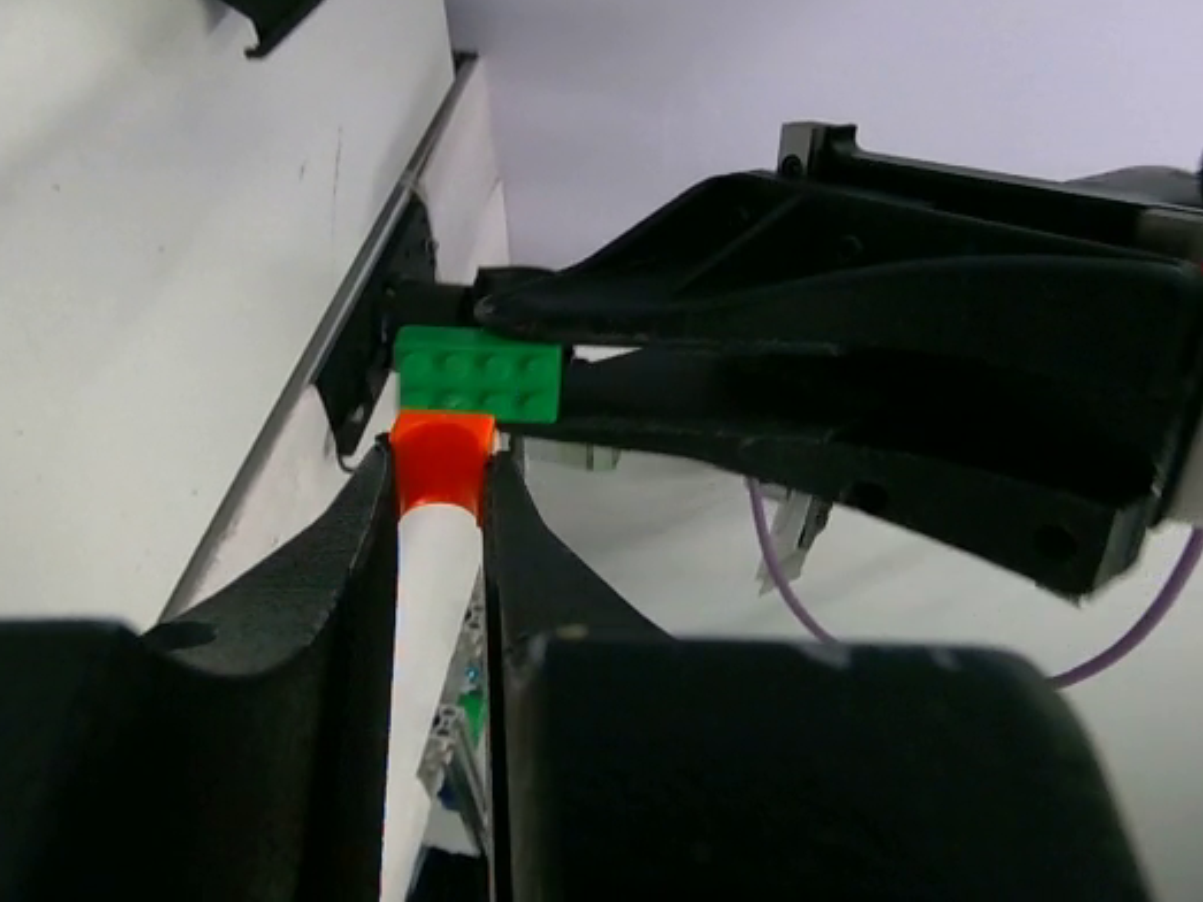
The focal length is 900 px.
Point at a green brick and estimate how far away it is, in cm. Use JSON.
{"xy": [479, 376], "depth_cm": 17.7}
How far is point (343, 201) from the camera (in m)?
0.574
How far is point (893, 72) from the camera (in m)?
0.711
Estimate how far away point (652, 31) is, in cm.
73.7
